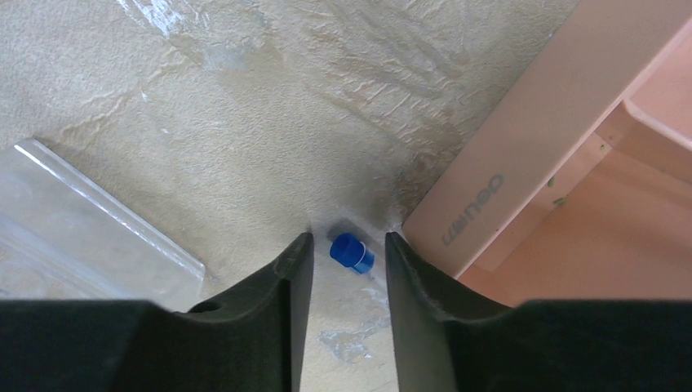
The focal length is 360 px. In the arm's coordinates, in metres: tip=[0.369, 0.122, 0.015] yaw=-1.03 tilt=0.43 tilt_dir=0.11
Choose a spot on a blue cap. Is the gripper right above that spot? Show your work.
Blue cap: at (349, 252)
Spot straight below the gripper: (348, 237)
Offset right in the image ~ 0.001 m
Offset up in the image ~ -0.005 m
Image right, in the arm's axes = (cos(yaw), sin(yaw)) = (cos(-1.03), sin(-1.03)) = (0.515, -0.857)
Image up, in the arm's axes = (-sin(yaw), cos(yaw)) = (0.857, 0.515)
Move = offset right * image right + offset up * image up = 0.001 * (0.515, -0.857) + (-0.005) * (0.857, 0.515) = (-0.004, -0.003) m
New position = tip + move = (0.369, 0.122) + (-0.004, -0.003) = (0.365, 0.119) m
Distance to move = sqrt((-0.004)**2 + (-0.003)**2) = 0.005 m
Lined up (within 0.02 m)? 0.005 < 0.02, so yes
